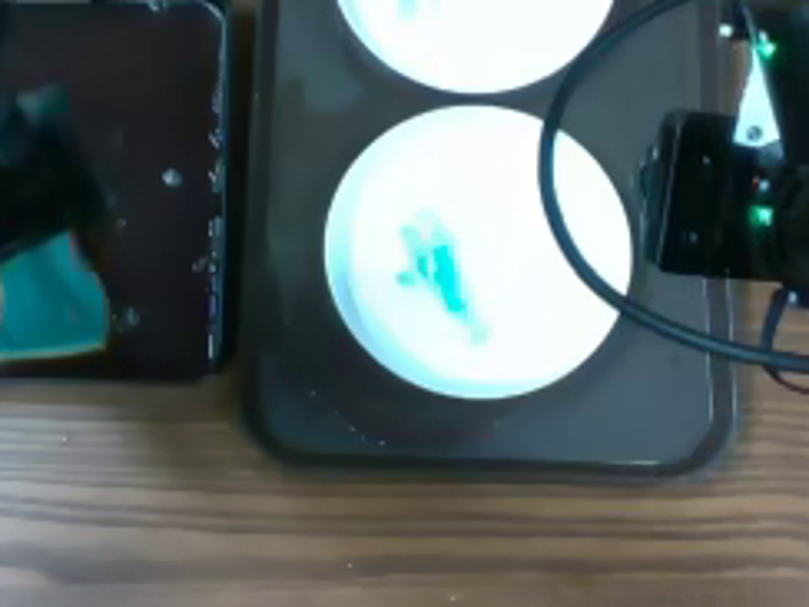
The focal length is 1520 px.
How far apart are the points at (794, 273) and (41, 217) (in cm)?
31.5
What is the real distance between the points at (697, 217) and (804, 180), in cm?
5.7
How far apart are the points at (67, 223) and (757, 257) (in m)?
0.298
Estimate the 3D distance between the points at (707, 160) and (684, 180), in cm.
1.3
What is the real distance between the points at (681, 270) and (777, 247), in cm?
5.1
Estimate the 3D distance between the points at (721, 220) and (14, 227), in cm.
30.1
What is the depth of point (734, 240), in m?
0.617
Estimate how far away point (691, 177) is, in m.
0.619
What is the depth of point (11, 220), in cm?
66.0
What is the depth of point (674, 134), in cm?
62.1
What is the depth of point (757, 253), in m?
0.601
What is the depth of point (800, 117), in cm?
52.8
